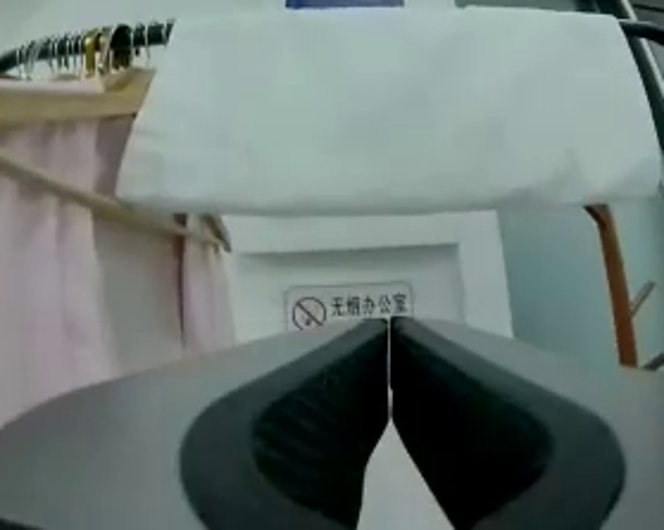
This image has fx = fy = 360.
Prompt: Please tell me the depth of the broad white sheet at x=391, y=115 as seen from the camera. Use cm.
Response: 28.6 cm.

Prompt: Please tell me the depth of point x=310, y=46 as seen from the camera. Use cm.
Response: 29.4 cm.

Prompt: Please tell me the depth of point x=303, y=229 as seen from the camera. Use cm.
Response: 70.7 cm.

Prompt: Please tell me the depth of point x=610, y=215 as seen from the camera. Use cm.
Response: 55.4 cm.

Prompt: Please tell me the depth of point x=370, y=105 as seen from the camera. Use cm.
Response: 28.7 cm.

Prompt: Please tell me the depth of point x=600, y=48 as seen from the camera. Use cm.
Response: 27.5 cm.

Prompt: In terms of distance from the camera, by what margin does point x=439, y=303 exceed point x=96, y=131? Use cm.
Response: 48.3 cm.

